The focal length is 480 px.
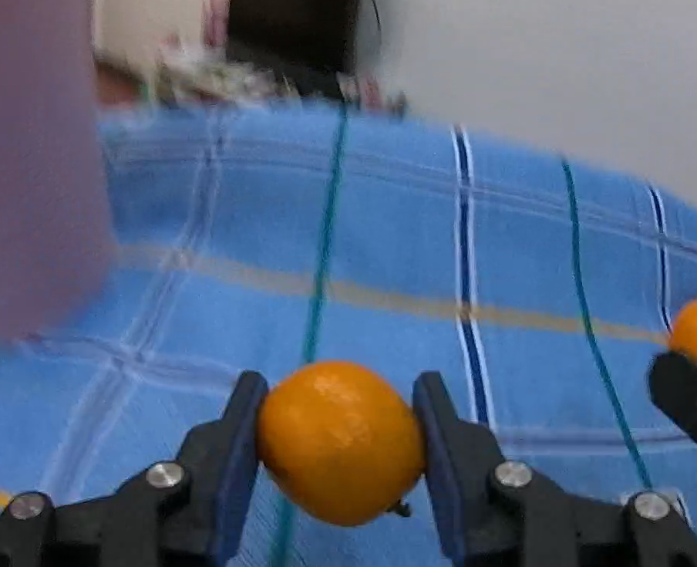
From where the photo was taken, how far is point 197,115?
11.41 inches

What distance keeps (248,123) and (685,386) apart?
27.3 centimetres

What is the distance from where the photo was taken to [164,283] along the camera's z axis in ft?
0.749

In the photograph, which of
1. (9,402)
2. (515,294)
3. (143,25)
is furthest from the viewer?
(143,25)

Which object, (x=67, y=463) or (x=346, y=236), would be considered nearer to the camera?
(x=67, y=463)

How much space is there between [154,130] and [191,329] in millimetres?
158

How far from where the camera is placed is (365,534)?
5.66 inches

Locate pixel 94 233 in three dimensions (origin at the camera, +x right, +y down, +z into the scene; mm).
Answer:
(-133, -25, 220)

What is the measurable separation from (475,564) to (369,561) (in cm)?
8.8

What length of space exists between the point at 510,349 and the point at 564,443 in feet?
0.197

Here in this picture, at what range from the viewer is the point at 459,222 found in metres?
0.272

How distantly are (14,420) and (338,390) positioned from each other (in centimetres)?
14.4

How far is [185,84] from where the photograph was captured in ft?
6.327

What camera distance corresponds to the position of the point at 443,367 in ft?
0.709

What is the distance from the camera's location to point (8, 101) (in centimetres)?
14.0

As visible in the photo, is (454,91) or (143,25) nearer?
(454,91)

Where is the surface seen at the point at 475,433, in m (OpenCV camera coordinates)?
(0.026, 0.031, 0.090)

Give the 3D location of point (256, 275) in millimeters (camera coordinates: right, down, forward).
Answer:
(-49, -4, 247)

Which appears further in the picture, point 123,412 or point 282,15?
point 282,15

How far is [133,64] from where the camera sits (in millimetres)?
3006

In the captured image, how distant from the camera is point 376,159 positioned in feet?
0.915

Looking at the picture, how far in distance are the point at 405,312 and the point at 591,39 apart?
4.148 feet

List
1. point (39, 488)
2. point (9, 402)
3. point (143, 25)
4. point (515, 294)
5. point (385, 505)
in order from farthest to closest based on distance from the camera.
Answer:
point (143, 25) → point (515, 294) → point (9, 402) → point (39, 488) → point (385, 505)
